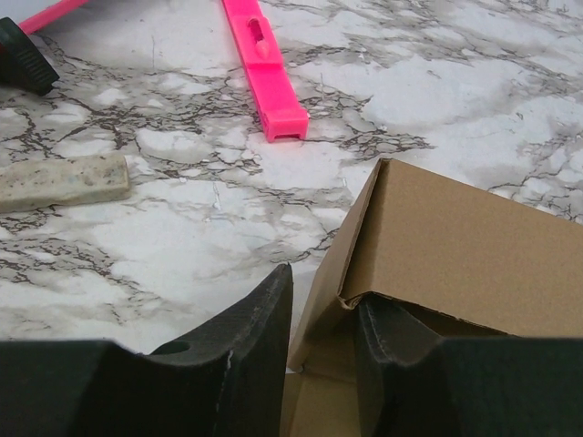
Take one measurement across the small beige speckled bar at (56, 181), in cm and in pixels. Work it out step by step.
Real size ≈ 2.1 cm
Opposite edges: (55, 159), (59, 204)
Size in pixels = √((59 - 55)² + (204 - 159)²) = 45 px
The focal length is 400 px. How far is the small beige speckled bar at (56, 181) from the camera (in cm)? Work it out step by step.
Depth = focal length · real size / size in pixels = 400 · 2.1 / 45 = 18.7 cm
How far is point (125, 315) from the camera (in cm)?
16.5
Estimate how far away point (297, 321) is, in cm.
18.4
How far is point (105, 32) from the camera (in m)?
0.24
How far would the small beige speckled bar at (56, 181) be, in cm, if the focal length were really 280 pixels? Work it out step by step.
Depth = focal length · real size / size in pixels = 280 · 2.1 / 45 = 13.1 cm
